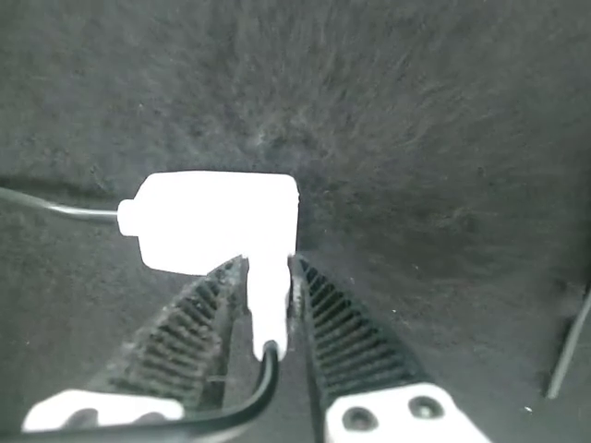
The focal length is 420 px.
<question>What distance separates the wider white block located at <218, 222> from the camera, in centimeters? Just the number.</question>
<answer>13.5</answer>
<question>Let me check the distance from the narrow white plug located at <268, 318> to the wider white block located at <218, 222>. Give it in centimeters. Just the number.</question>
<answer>3.5</answer>
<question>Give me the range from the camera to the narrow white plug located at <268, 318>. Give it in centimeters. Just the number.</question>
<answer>12.1</answer>
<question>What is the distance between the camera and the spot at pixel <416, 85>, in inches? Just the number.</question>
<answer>4.9</answer>
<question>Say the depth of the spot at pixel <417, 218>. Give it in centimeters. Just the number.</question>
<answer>14.1</answer>
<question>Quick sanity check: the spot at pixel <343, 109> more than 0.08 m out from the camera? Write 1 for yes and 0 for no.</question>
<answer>1</answer>
